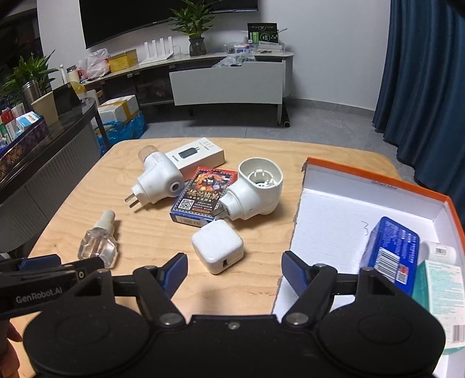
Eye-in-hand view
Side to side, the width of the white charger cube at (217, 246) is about 4.3 centimetres.
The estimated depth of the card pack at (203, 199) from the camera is 25.3 centimetres.
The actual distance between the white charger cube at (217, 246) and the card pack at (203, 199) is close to 7.4 centimetres.
